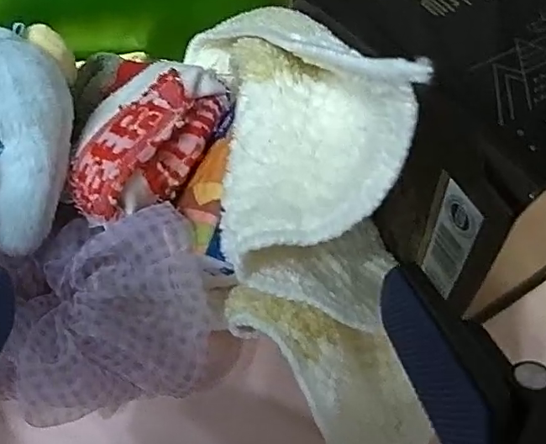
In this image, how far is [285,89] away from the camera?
0.15 meters

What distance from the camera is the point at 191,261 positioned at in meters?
0.15

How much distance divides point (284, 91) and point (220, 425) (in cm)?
11.4

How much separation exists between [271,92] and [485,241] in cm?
7.6

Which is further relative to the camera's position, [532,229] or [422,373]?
[532,229]

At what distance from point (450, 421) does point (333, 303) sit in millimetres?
64

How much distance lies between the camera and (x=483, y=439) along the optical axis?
73 mm

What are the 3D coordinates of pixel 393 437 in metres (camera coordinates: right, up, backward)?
(0.040, -0.070, -0.153)

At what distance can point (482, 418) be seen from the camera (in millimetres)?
74

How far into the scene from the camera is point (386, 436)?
15.1 cm

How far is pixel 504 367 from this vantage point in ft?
0.27

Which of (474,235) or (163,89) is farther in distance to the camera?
(163,89)

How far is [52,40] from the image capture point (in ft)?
0.56

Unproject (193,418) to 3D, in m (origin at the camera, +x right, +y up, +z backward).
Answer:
(-0.026, -0.070, -0.173)

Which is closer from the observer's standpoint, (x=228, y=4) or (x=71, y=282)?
(x=71, y=282)

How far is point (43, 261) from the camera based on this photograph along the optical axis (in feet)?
0.56

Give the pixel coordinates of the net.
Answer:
(116, 321)

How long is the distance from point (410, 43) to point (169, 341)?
0.11m
